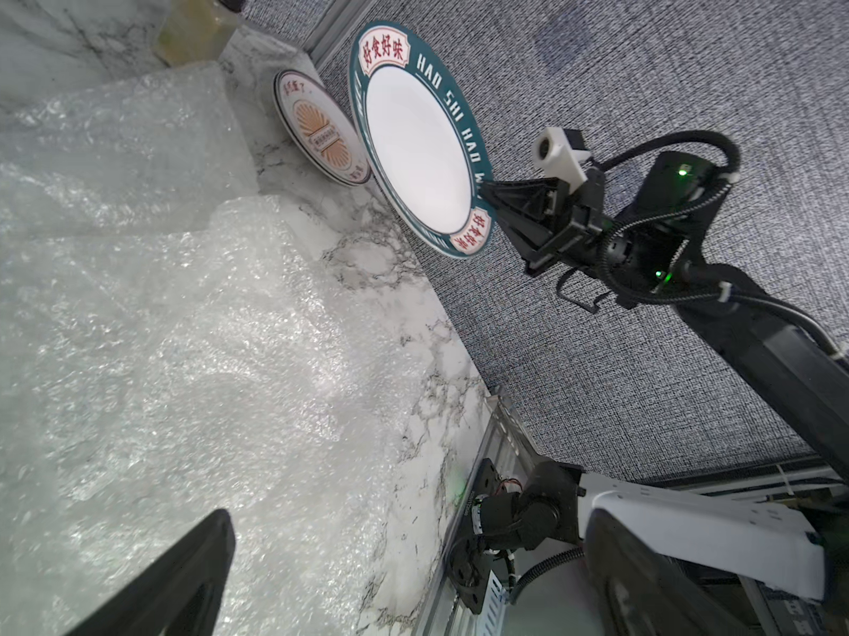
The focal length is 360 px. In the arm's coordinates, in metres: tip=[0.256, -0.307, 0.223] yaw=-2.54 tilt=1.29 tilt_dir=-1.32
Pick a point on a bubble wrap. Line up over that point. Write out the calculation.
Bubble wrap: at (131, 378)
Going straight down, the gripper lands at: (114, 571)
Gap right in the image ≈ -0.034 m (as if seen from straight overhead; perspective puts the point's pixel right of the landing spot)
Gap up in the image ≈ 0.101 m
Image right, in the arm's axes = (cos(yaw), sin(yaw)) = (cos(-2.54), sin(-2.54)) = (-0.824, -0.566)
Image up, in the arm's axes = (-sin(yaw), cos(yaw)) = (0.566, -0.824)
Move = gap right · image right + gap up · image up = -0.034 · (-0.824, -0.566) + 0.101 · (0.566, -0.824) = (0.085, -0.064) m
New position = tip + move = (0.256, -0.307) + (0.085, -0.064) = (0.341, -0.371) m
Distance to move = √(0.085² + (-0.064)²) = 0.106 m
Lined up before moving (within 0.02 m)? 0.106 ≥ 0.02, so no
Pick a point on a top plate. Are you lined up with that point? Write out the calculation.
Top plate: at (417, 129)
Going straight down, the gripper lands at: (114, 571)
Gap right in the image ≈ 0.043 m
Gap up in the image ≈ 0.292 m
Image right, in the arm's axes = (cos(yaw), sin(yaw)) = (cos(-2.54), sin(-2.54)) = (-0.824, -0.566)
Image up, in the arm's axes = (-sin(yaw), cos(yaw)) = (0.566, -0.824)
Move = gap right · image right + gap up · image up = 0.043 · (-0.824, -0.566) + 0.292 · (0.566, -0.824) = (0.130, -0.265) m
New position = tip + move = (0.256, -0.307) + (0.130, -0.265) = (0.386, -0.572) m
Distance to move = √(0.130² + (-0.265)²) = 0.295 m
Lined up (within 0.02 m)? 0.295 ≥ 0.02, so no
